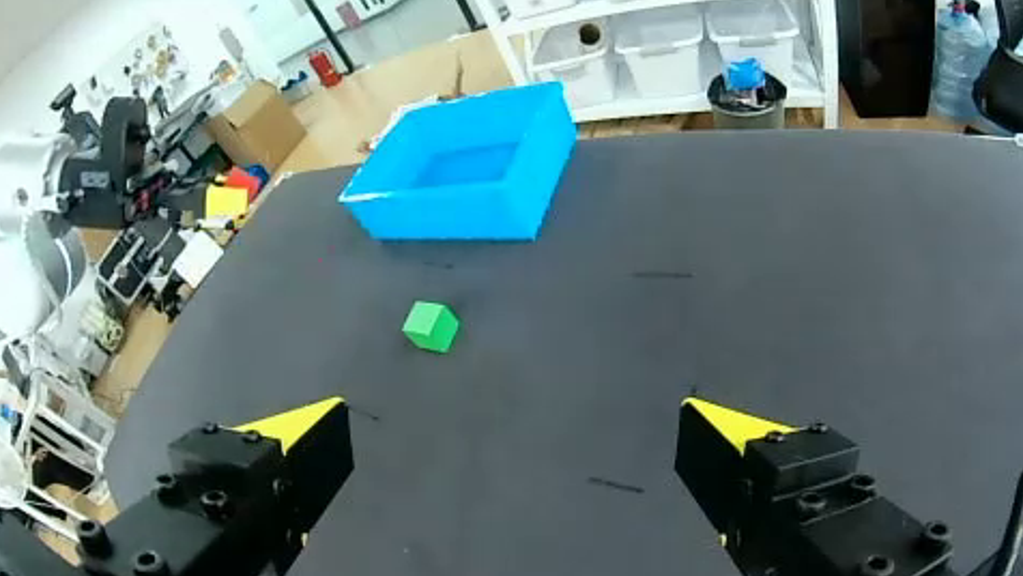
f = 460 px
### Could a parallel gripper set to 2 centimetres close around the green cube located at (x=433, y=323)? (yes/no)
No.

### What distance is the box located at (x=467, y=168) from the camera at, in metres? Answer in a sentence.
The range from the camera to the box located at (x=467, y=168) is 0.540 metres.

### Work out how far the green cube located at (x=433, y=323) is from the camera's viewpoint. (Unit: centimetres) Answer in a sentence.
The z-distance from the camera to the green cube located at (x=433, y=323) is 35.4 centimetres.

